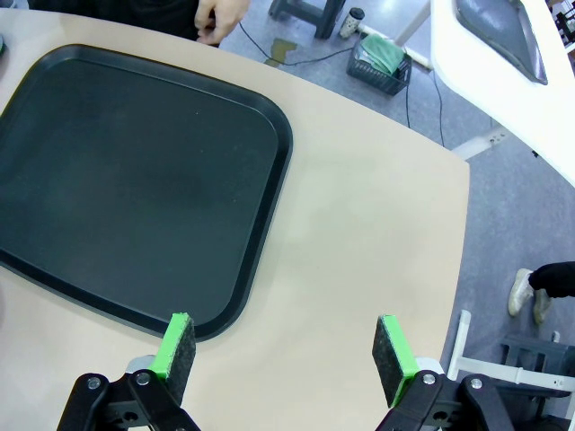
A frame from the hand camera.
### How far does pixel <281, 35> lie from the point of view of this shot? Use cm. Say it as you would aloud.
One hundred thirty-nine centimetres

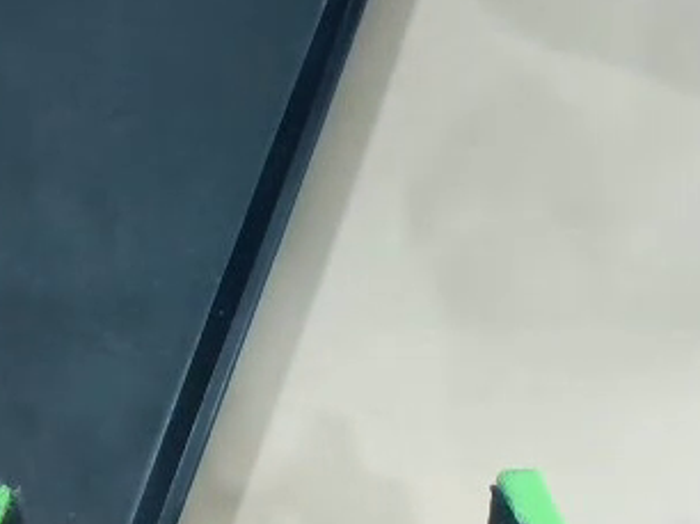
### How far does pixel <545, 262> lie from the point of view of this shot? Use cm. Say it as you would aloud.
Twenty-four centimetres

